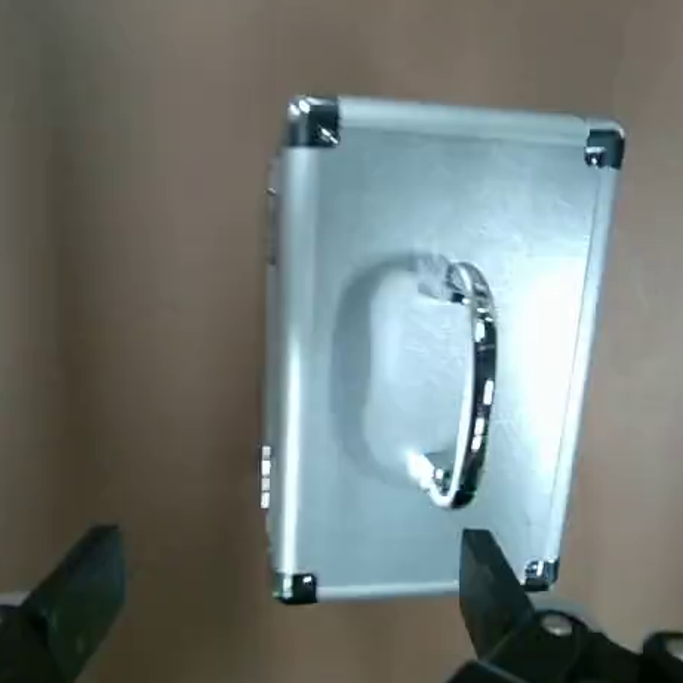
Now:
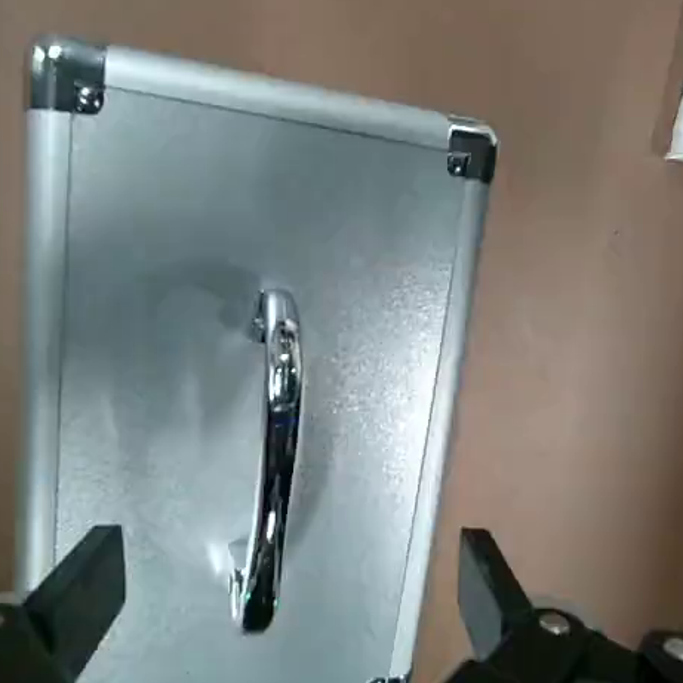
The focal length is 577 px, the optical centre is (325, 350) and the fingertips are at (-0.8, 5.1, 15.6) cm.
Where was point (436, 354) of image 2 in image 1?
[577, 312]
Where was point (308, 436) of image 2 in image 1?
[497, 369]
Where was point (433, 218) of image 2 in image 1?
[574, 202]
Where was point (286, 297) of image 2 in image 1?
[472, 268]
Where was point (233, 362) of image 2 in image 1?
[426, 319]
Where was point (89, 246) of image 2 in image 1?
[329, 242]
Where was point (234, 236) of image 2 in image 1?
[427, 226]
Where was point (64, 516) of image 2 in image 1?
[311, 439]
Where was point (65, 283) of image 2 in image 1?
[313, 269]
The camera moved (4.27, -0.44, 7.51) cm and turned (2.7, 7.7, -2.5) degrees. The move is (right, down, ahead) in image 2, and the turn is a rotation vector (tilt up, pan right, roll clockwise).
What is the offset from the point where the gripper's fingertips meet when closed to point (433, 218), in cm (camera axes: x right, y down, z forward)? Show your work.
Match in image 1: (574, 202)
Lens distortion: small
Corrected for the turn = (574, 202) rotated by (-2.7, -7.7, 2.5) degrees = (490, 246)
Shift in x = 490 - 433 = 57 px
Pixels from centre = 490 - 325 = 165 px
Depth = (focal length · move right - pixels from centre · move ahead) / shift = (577 · 4.27 - 165 · 7.51) / 57 = (2463.79 - 1239.15) / 57 = 1224.64 / 57 = 21.5 cm
Right of the camera = (x - centre x) · depth / focal length = (433 - 325) · 21.5 / 577 = 4.0 cm
Down from the camera = (y - centre y) · depth / focal length = (218 - 350) · 21.5 / 577 = -4.9 cm
From the fingertips = (right, down, depth) - fingertips = (4.0, -4.9, 21.5) - (-0.8, 5.1, 15.6) = (4.8, -10.0, 5.9) cm
If I closed now, would that point be between the fingertips? no
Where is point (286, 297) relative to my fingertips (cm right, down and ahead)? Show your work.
Match in image 1: (472, 268)
Lens distortion: small
Corrected for the turn = (472, 268) rotated by (-2.7, -7.7, 2.5) degrees = (394, 302)
Shift in x = 394 - 286 = 108 px
Pixels from centre = 394 - 325 = 69 px
Depth = (focal length · move right - pixels from centre · move ahead) / shift = (577 · 4.27 - 69 · 7.51) / 108 = (2463.79 - 518.19) / 108 = 1945.6 / 108 = 18.0 cm
Right of the camera = (x - centre x) · depth / focal length = (286 - 325) · 18.0 / 577 = -1.2 cm
Down from the camera = (y - centre y) · depth / focal length = (297 - 350) · 18.0 / 577 = -1.7 cm
From the fingertips = (right, down, depth) - fingertips = (-1.2, -1.7, 18.0) - (-0.8, 5.1, 15.6) = (-0.4, -6.8, 2.4) cm
If I closed now, would that point be between the fingertips? no
